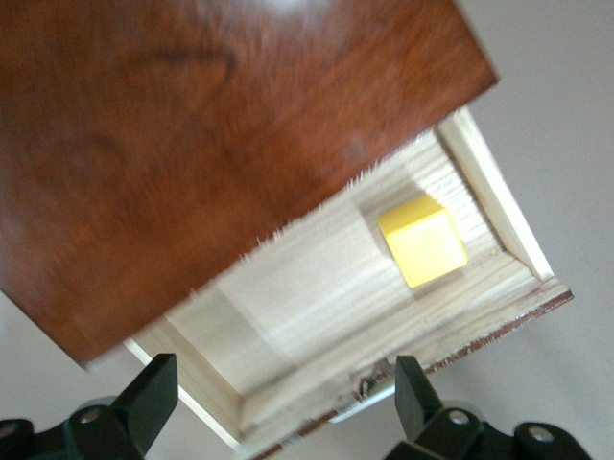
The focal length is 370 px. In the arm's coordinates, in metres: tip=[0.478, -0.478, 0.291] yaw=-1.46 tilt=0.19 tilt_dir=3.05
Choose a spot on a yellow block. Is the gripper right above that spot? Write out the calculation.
Yellow block: at (418, 230)
Going straight down, the gripper lands at: (306, 248)
Offset right in the image ≈ 0.088 m
Offset up in the image ≈ 0.029 m
Image right, in the arm's axes = (cos(yaw), sin(yaw)) = (cos(-1.46), sin(-1.46)) = (0.111, -0.994)
Image up, in the arm's axes = (-sin(yaw), cos(yaw)) = (0.994, 0.111)
Move = offset right × image right + offset up × image up = 0.088 × (0.111, -0.994) + 0.029 × (0.994, 0.111) = (0.039, -0.084) m
New position = tip + move = (0.478, -0.478) + (0.039, -0.084) = (0.517, -0.562) m
Length of the move = √(0.039² + (-0.084)²) = 0.093 m
Lined up (within 0.02 m)? 0.093 ≥ 0.02, so no
